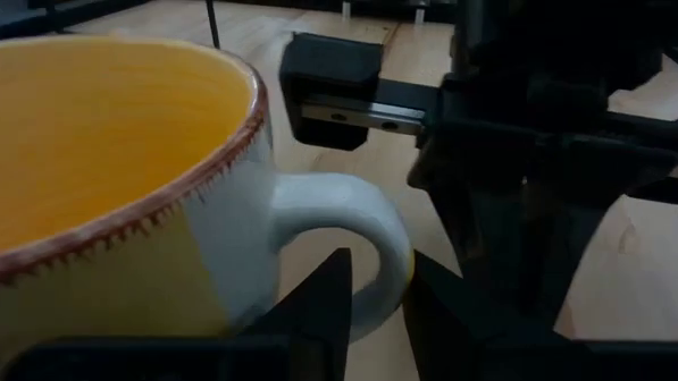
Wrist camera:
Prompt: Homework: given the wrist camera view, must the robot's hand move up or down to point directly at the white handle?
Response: up

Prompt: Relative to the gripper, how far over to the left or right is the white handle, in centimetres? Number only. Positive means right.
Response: -1.7

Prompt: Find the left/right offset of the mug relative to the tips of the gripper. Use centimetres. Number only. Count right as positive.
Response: -3.9

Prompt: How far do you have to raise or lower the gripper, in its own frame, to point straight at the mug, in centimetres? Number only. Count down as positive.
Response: -3.7

